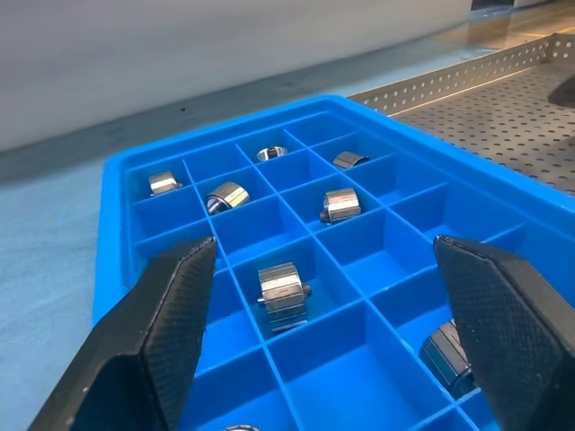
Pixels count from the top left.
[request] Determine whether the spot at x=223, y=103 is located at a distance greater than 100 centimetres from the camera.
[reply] nope
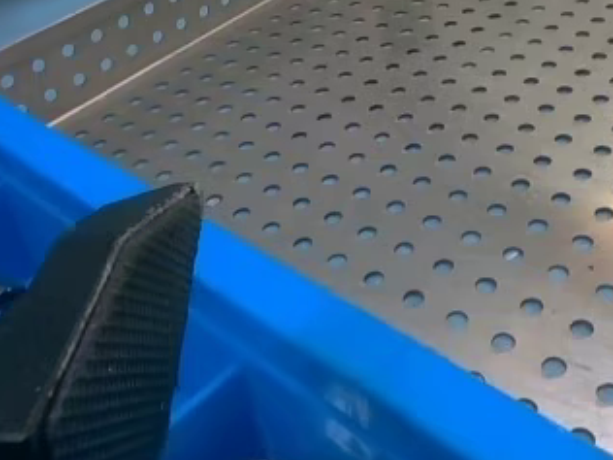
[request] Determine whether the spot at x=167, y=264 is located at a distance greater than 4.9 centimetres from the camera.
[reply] yep
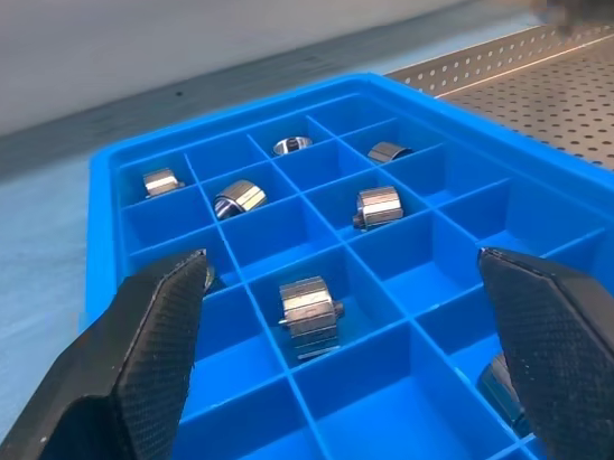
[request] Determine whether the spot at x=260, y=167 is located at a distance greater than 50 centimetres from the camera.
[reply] nope
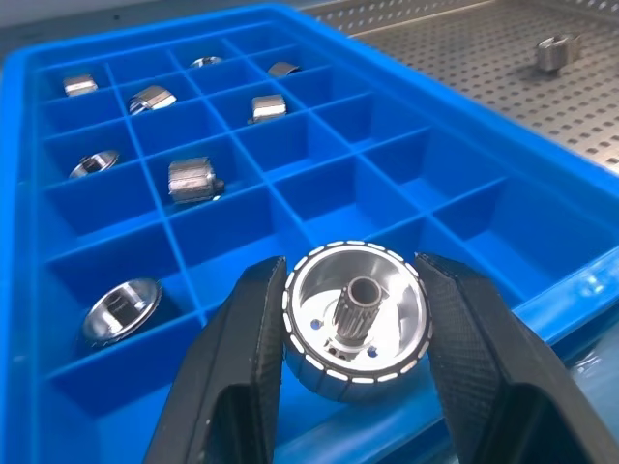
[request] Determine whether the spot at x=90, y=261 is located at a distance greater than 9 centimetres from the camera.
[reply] yep
